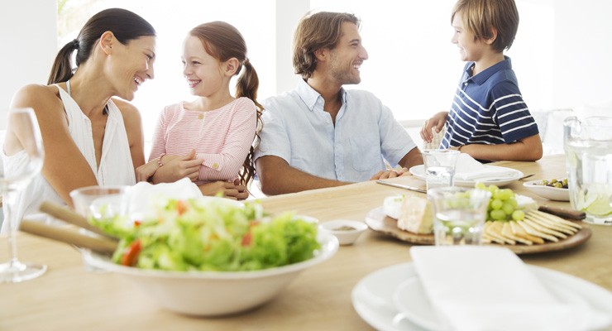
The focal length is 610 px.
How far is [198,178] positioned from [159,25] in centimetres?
298

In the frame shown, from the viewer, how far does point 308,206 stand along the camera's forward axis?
1520 mm

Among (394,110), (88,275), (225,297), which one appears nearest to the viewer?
(225,297)

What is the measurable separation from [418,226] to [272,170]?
1.38 metres

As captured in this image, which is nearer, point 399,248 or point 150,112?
point 399,248

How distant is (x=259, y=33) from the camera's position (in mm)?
5199

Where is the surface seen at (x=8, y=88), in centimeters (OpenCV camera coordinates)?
(-185, -48, 377)

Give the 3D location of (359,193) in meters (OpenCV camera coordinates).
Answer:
(0.15, 0.08, 1.70)

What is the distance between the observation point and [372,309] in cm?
77

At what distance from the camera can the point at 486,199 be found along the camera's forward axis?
911 millimetres

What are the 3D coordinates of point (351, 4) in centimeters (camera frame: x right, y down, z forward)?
(46, -162, 612)

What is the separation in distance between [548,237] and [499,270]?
15.1 inches

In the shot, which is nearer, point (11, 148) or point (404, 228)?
point (404, 228)

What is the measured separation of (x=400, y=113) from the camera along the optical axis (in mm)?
6531

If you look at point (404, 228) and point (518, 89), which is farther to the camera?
point (518, 89)

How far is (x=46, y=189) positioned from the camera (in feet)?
6.50

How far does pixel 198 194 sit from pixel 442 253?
64 cm

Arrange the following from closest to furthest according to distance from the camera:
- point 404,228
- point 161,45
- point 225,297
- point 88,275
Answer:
point 225,297, point 88,275, point 404,228, point 161,45

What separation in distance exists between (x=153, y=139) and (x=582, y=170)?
1.69 metres

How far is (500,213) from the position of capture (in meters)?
1.20

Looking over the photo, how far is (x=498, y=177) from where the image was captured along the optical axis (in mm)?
1765

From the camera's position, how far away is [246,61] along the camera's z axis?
2.61 m

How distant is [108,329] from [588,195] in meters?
1.06
